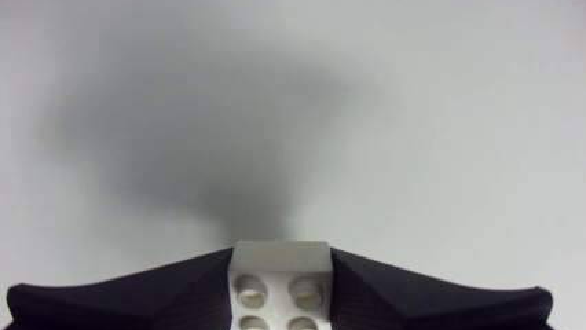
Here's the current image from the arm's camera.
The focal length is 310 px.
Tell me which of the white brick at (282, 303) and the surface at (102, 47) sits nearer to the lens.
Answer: white brick at (282, 303)
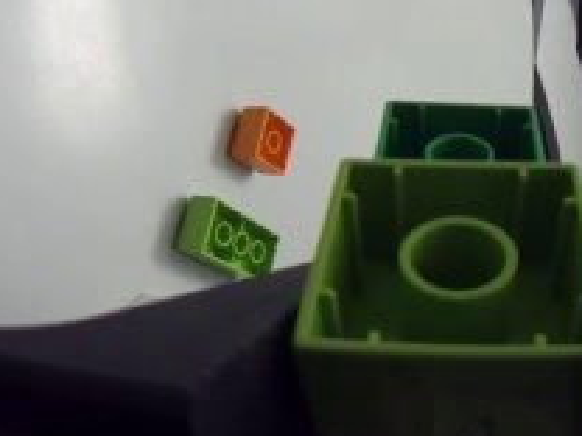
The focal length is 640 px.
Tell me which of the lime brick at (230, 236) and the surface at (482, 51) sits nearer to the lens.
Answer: lime brick at (230, 236)
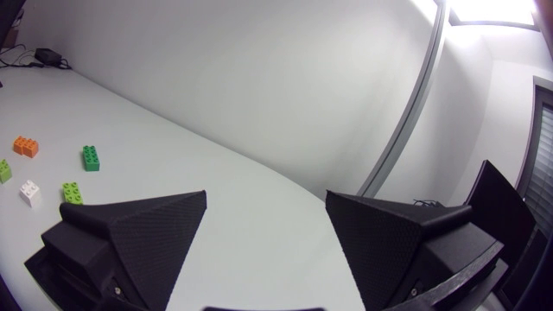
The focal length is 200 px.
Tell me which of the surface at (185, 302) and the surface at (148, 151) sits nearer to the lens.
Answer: surface at (185, 302)
